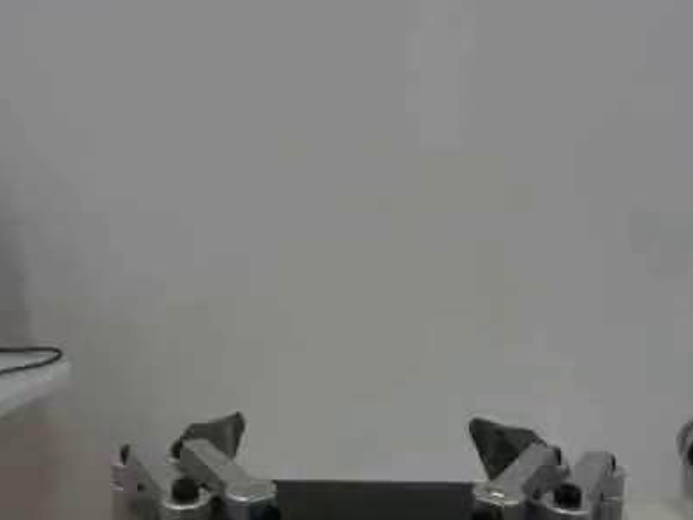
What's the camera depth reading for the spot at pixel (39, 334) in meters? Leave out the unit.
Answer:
0.775
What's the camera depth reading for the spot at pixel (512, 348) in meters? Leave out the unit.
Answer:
0.666
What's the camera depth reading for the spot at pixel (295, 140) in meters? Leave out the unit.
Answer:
0.681
